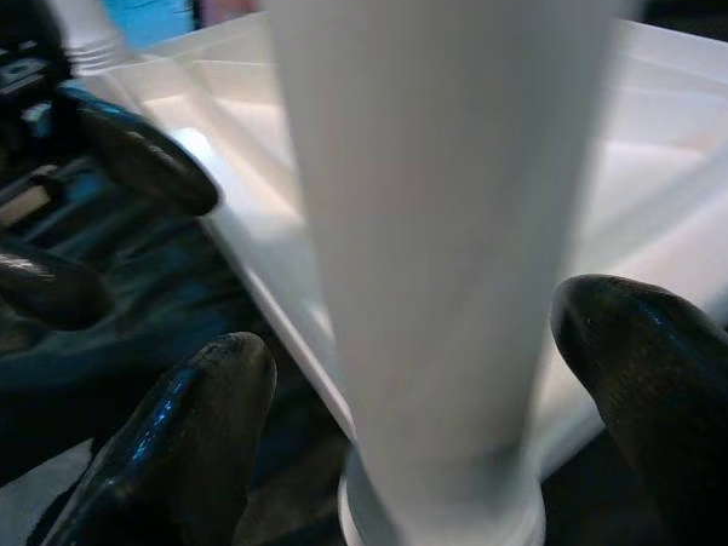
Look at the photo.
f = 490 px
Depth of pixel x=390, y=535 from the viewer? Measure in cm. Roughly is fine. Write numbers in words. eleven centimetres
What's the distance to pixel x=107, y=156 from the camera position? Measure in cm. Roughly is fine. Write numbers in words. nineteen centimetres
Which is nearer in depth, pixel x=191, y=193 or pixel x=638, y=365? pixel x=638, y=365
